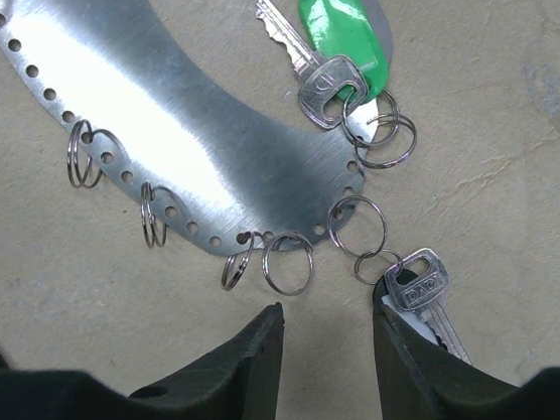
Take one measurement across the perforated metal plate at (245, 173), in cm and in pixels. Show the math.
Physical size ≈ 5.1 cm
Edge pixels: (103, 170), (186, 55)
Size in the image = √((186 − 103)² + (170 − 55)²) = 142 px
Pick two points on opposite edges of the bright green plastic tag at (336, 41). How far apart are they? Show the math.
Physical size ≈ 2.1 cm
Edge pixels: (317, 50), (370, 26)
Size in the image = √((370 − 317)² + (50 − 26)²) = 58 px
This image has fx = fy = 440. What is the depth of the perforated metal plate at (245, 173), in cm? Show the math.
Depth = focal length × physical size ÷ size in the image = 440 × 5.1 ÷ 142 = 15.8 cm
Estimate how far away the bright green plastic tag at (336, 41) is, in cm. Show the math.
Depth = focal length × physical size ÷ size in the image = 440 × 2.1 ÷ 58 = 15.9 cm
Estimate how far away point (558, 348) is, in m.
0.18
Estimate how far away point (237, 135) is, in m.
0.16
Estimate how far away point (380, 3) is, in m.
0.17
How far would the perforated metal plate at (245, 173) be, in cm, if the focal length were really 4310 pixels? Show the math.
Depth = focal length × physical size ÷ size in the image = 4310 × 5.1 ÷ 142 = 154.8 cm
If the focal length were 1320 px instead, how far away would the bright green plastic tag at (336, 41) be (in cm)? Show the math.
Depth = focal length × physical size ÷ size in the image = 1320 × 2.1 ÷ 58 = 47.8 cm
